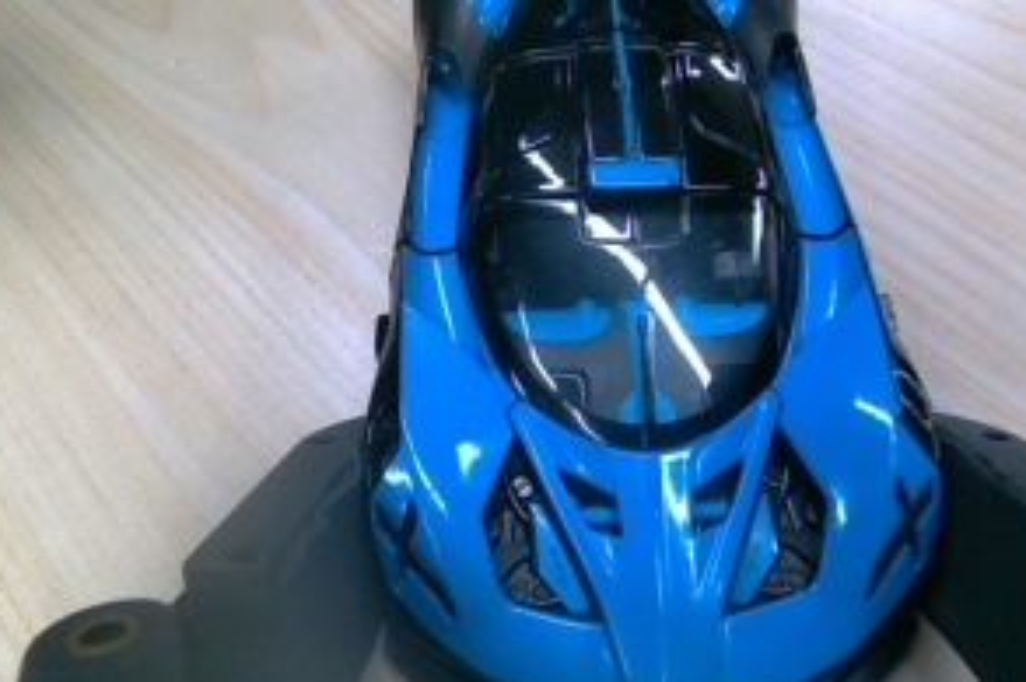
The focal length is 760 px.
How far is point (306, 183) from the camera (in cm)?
14.4
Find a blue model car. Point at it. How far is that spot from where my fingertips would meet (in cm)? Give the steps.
Where the fingertips would meet: at (640, 463), depth ≈ 11.2 cm
Blue model car: at (649, 449), depth ≈ 7.4 cm
Ahead = object depth - fingertip depth = 7.4 - 11.2 = -3.8 cm
Right of the fingertips ≈ -0.2 cm
Down from the fingertips ≈ -0.4 cm
Straight-line distance = sqrt(ahead^2 + right^2 + down^2) = sqrt((-3.8)^2 + (-0.2)^2 + (-0.4)^2) = 3.8 cm
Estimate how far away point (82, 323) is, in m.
0.13
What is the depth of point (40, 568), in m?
0.11
